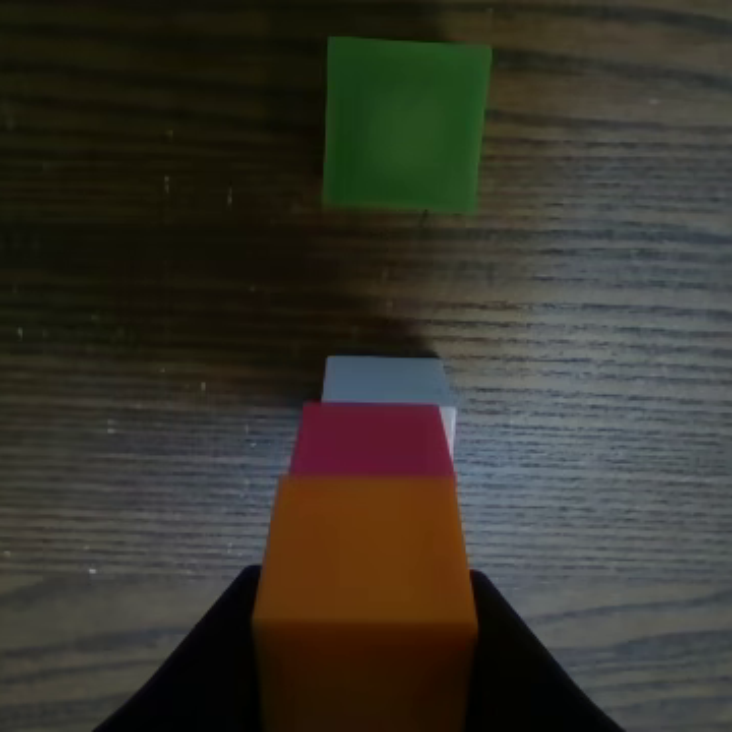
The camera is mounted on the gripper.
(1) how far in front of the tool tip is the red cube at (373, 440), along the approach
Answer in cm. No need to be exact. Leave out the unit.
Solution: 2
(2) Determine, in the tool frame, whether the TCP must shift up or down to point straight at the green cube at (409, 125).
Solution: up
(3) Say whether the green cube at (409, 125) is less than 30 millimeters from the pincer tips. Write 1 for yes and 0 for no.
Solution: 0
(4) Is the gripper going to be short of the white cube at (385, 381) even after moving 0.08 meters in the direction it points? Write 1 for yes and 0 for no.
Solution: 0
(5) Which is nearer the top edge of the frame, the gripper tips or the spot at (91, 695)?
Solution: the gripper tips
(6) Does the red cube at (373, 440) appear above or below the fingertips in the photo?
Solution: above
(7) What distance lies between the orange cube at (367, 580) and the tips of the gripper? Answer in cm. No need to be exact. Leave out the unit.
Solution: 2
